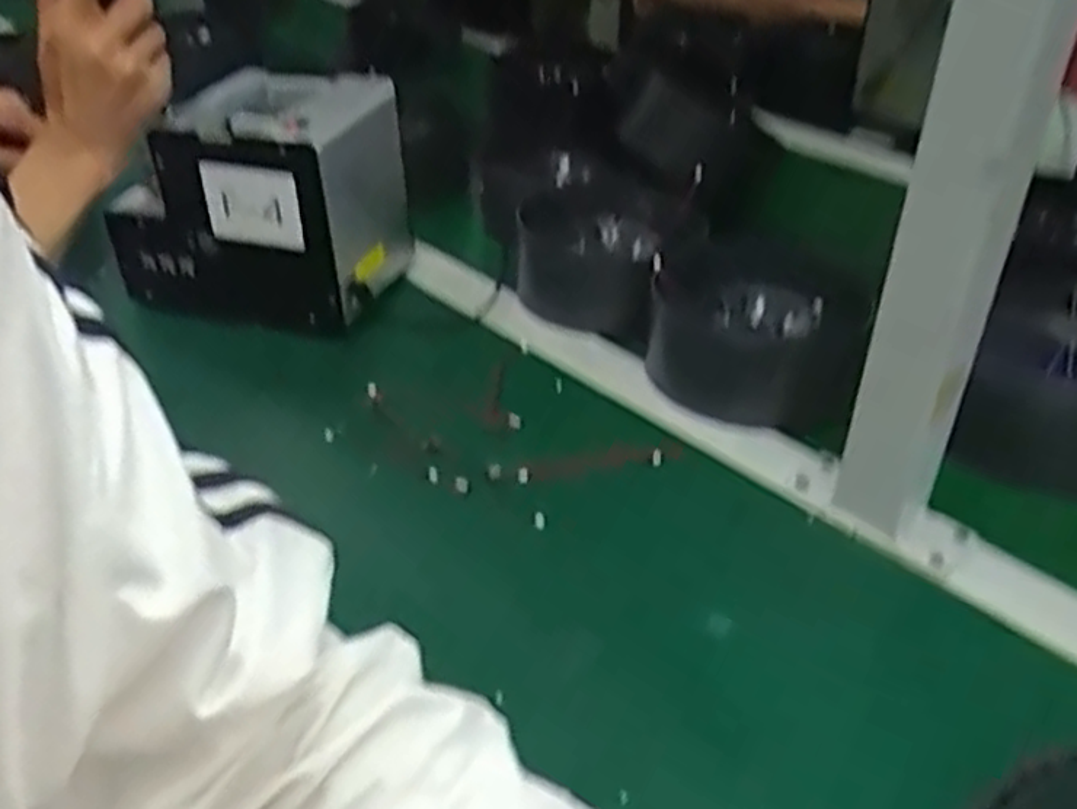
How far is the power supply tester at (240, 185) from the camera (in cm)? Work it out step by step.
Endpoints: (104, 212), (407, 212)
Actual size ~ 22.0 cm
Size in the image = 407 - 104 = 303 px
Focal length ~ 990 px
Distance = focal length * actual size / size in the image = 990 * 22.0 / 303 = 71.9 cm
